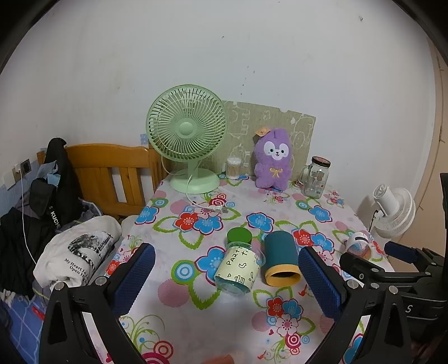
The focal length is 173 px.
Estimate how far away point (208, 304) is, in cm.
24.3
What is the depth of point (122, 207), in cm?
74.2
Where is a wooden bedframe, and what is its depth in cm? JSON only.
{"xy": [112, 174], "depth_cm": 67.5}
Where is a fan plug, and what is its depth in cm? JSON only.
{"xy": [217, 209], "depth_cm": 45.1}
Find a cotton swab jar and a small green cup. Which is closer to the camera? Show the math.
Cotton swab jar: at (233, 167), depth ~ 62.4 cm
Small green cup: at (238, 236), depth ~ 33.0 cm
Compare the depths: 33.0 < 62.4
Closer to the camera: small green cup
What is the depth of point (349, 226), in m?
0.439
